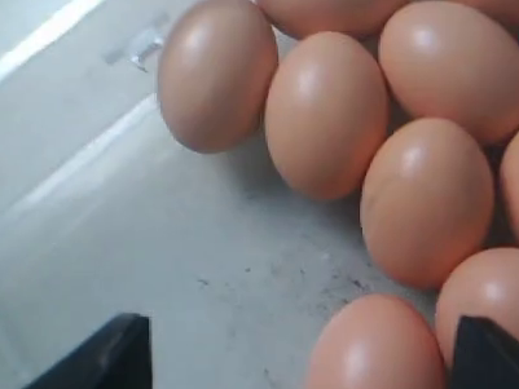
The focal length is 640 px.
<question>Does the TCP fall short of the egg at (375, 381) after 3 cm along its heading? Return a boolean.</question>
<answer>True</answer>
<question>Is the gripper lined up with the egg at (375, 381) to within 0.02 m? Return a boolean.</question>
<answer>False</answer>
